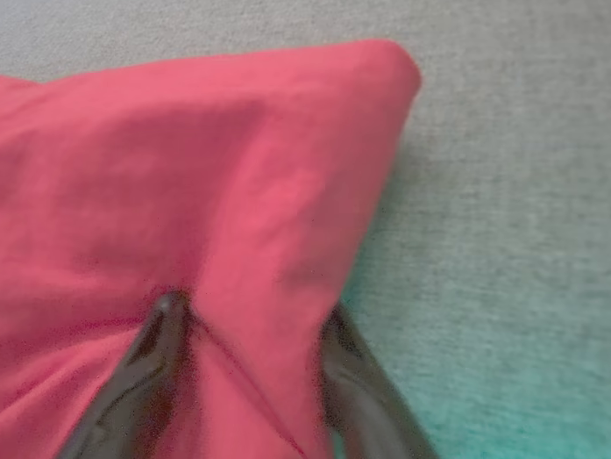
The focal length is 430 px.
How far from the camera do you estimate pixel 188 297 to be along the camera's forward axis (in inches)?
3.67

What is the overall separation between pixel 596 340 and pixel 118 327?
3.70 inches

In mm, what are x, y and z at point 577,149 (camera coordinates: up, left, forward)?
(17, -59, 105)

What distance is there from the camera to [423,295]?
0.09 metres

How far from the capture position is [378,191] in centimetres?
9.7

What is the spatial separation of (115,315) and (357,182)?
6.1 cm

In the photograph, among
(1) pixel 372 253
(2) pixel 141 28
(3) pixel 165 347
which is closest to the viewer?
(3) pixel 165 347

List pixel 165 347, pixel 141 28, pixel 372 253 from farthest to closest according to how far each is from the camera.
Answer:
pixel 141 28 → pixel 372 253 → pixel 165 347

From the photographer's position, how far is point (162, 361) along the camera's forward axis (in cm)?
7.7

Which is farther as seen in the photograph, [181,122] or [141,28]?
[141,28]

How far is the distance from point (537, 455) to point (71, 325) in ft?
0.31

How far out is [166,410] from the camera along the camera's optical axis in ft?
0.26

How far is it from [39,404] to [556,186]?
11.9 centimetres

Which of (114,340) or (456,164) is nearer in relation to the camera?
(114,340)

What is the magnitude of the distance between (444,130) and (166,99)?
68 millimetres

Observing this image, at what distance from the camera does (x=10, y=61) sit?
0.688 ft

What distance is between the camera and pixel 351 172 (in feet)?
0.30

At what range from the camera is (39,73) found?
0.19 metres

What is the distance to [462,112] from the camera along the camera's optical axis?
0.385ft

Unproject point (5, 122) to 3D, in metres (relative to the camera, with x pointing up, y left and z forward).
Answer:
(0.030, 0.082, 0.111)

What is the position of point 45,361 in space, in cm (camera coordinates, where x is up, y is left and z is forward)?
(-2.9, 5.7, 8.6)

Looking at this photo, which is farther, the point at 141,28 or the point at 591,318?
the point at 141,28
